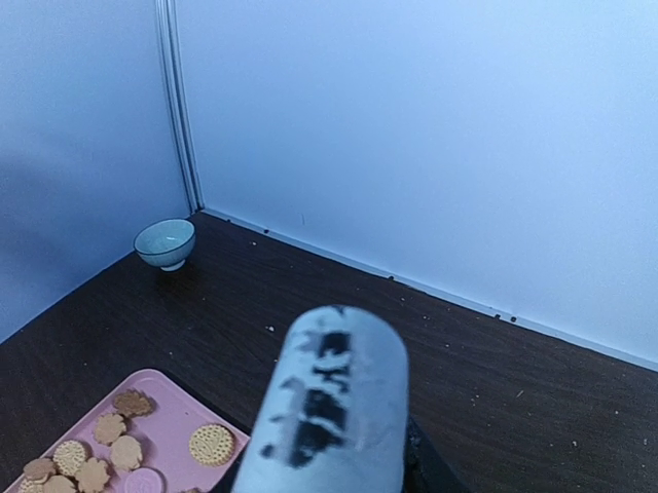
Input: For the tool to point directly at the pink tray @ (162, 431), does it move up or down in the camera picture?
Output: Down
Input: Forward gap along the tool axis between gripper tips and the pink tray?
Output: 5.6 inches
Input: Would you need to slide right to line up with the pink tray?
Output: No
